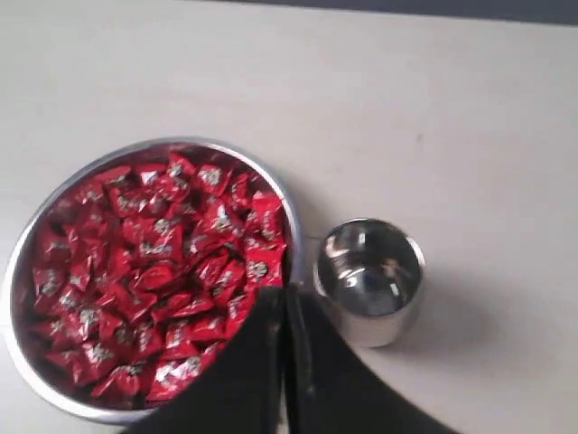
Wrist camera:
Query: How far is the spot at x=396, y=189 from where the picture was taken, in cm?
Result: About 39 centimetres
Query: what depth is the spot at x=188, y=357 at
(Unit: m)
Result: About 0.31 metres
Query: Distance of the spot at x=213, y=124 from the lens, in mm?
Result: About 466 millimetres
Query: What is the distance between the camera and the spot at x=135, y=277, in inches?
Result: About 14 inches
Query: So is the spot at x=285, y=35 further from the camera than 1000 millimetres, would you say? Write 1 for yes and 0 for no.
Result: 0
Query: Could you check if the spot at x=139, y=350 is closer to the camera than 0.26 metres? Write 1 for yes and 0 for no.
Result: 0
